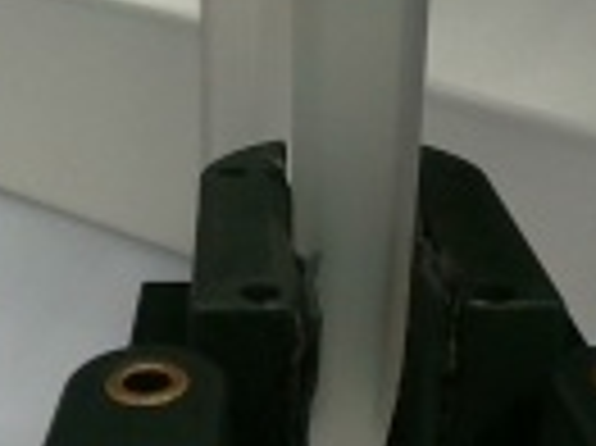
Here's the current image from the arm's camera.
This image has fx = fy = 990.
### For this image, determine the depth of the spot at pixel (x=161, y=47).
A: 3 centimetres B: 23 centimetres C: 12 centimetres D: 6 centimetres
B

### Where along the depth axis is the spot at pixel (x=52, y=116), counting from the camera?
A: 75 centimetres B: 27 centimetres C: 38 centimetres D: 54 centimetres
B

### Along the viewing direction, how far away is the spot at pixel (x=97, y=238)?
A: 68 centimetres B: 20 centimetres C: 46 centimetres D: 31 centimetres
D

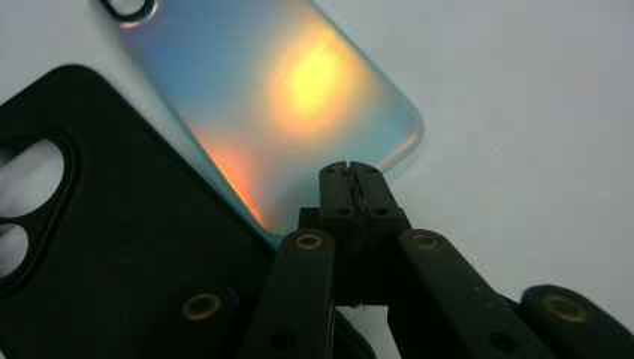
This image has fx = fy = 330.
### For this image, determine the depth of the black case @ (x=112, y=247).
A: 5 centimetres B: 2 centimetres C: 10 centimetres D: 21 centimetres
C

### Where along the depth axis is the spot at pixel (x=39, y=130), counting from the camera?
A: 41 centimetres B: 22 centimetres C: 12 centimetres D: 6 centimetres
C

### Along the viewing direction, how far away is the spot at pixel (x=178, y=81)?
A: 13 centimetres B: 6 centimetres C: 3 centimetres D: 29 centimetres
A

